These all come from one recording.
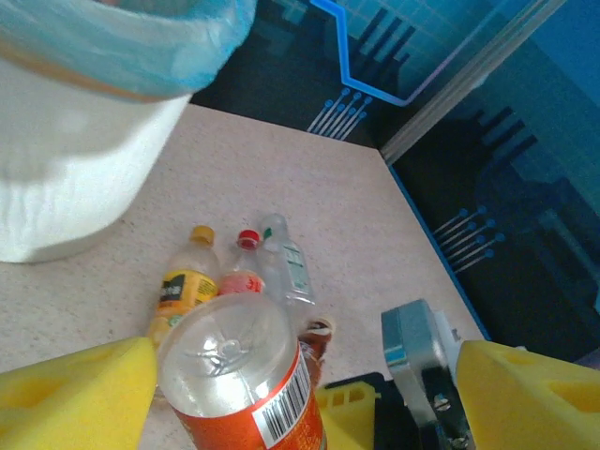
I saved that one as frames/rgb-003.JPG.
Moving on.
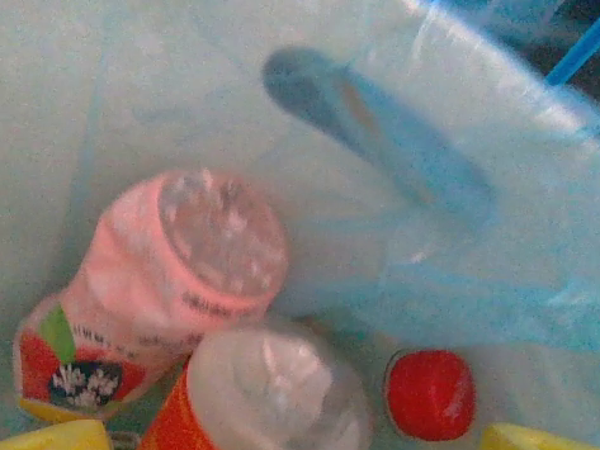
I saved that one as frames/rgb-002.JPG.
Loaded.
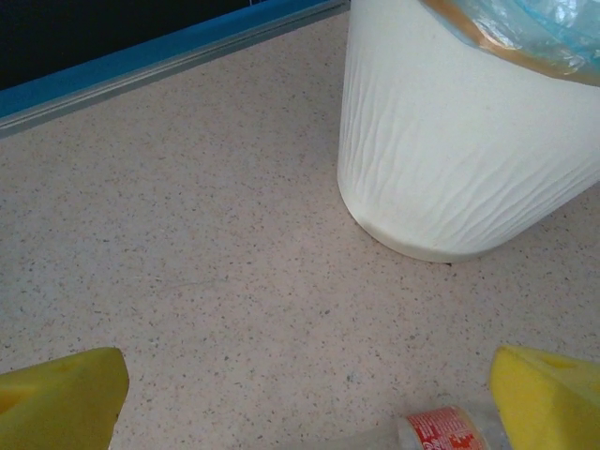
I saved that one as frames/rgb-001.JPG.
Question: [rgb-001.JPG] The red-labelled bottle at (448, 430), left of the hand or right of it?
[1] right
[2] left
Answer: [1] right

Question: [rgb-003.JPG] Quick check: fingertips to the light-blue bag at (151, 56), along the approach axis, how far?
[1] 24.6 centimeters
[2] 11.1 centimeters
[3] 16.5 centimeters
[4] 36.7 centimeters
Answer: [3] 16.5 centimeters

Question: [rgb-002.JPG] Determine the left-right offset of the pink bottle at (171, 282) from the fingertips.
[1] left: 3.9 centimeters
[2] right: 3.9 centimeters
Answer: [1] left: 3.9 centimeters

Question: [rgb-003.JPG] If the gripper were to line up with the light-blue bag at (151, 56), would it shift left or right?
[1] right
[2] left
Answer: [2] left

